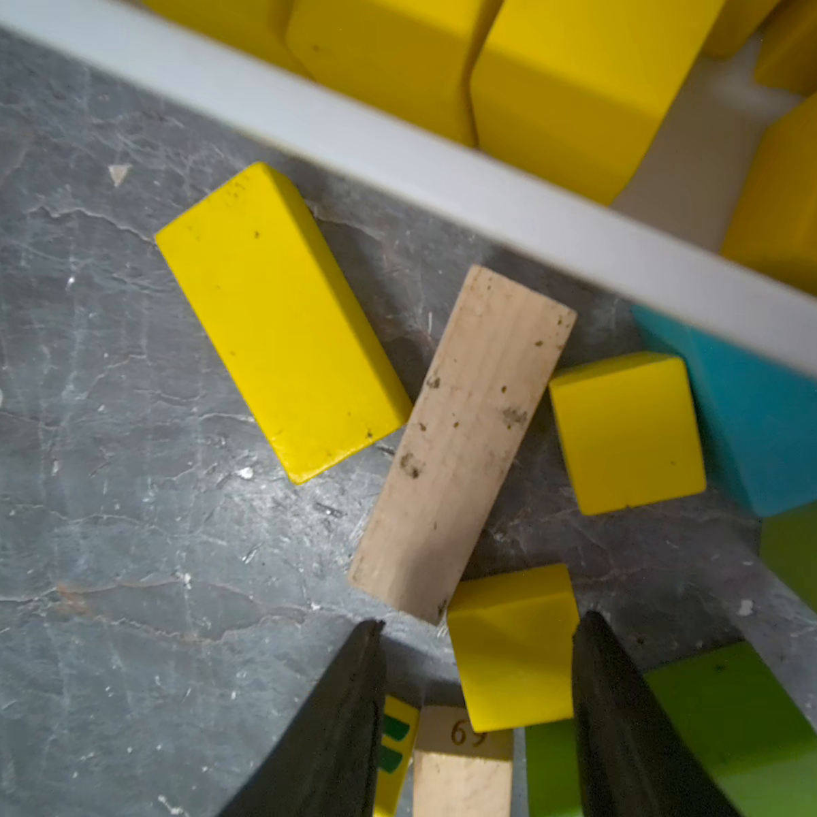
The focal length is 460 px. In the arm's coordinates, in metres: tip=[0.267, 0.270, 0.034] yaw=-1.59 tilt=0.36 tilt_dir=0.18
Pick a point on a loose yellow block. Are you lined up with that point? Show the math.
Loose yellow block: pixel (513, 666)
Spot straight below the gripper: (479, 622)
Gap right in the picture ≈ 0.008 m
Gap up in the picture ≈ -0.010 m
Picture right, in the arm's axes = (cos(yaw), sin(yaw)) = (cos(-1.59), sin(-1.59)) = (-0.019, -1.000)
Picture up, in the arm's axes = (-sin(yaw), cos(yaw)) = (1.000, -0.019)
Move = gap right × picture right + gap up × picture up = 0.008 × (-0.019, -1.000) + (-0.010) × (1.000, -0.019) = (-0.010, -0.008) m
Target = tip + move = (0.267, 0.270) + (-0.010, -0.008) = (0.257, 0.262) m
Length of the move = √((-0.010)² + (-0.008)²) = 0.013 m
Lined up (within 0.02 m)? 0.013 < 0.02, so yes
